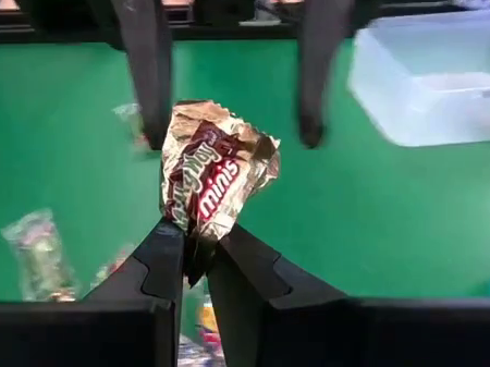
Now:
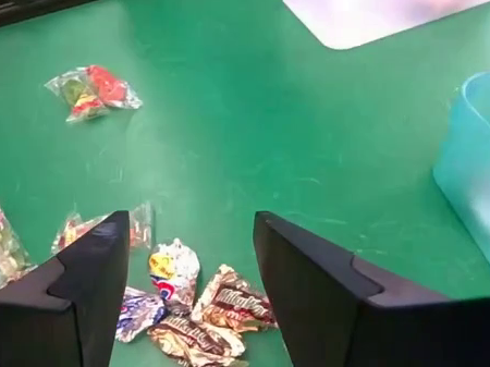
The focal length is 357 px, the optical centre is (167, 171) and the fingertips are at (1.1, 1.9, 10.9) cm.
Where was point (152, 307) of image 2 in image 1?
[198, 359]
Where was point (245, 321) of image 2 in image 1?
out of view
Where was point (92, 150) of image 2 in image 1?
[150, 184]
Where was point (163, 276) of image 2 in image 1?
[212, 328]
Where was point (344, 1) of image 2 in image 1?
[421, 110]
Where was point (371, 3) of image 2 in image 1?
[445, 117]
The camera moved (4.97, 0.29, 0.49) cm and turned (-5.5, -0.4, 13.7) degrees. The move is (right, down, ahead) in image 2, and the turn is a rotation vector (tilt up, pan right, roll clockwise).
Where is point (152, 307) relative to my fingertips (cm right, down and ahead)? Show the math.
Match in image 1: (198, 359)
Lens distortion: small
With the camera's turn undone = (198, 359) rotated by (5.5, 0.4, -13.7) degrees = (237, 305)
Parallax in x = 237 − 152 = 85 px
Pixels from centre = 237 − 167 = 70 px
Depth = (focal length × move right − pixels from centre × move ahead) ÷ parallax = (357 × 4.97 − 70 × 0.49) ÷ 85 = (1774.29 − 34.3) ÷ 85 = 1739.99 ÷ 85 = 20.5 cm
Right of the camera = (x − centre x) × depth ÷ focal length = (152 − 167) × 20.5 ÷ 357 = -0.9 cm
Down from the camera = (y − centre y) × depth ÷ focal length = (307 − 171) × 20.5 ÷ 357 = 7.8 cm
Offset = (right, down, depth) − fingertips = (-0.9, 7.8, 20.5) − (1.1, 1.9, 10.9) = (-2.0, 5.9, 9.6) cm
Between the fingers? no
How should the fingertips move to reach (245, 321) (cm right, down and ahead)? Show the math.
Match in image 1: out of view, so can't triangulate
Estimated depth ≈ 19.1 cm
Right of the camera = (x − centre x) × depth ÷ focal length = (245 − 167) × 19.1 ÷ 357 = 4.2 cm
Down from the camera = (y − centre y) × depth ÷ focal length = (321 − 171) × 19.1 ÷ 357 = 8.0 cm
Offset = (right, down, depth) − fingertips = (4.2, 8.0, 19.1) − (1.1, 1.9, 10.9) = (3.1, 6.1, 8.2) cm
Between the fingers? no
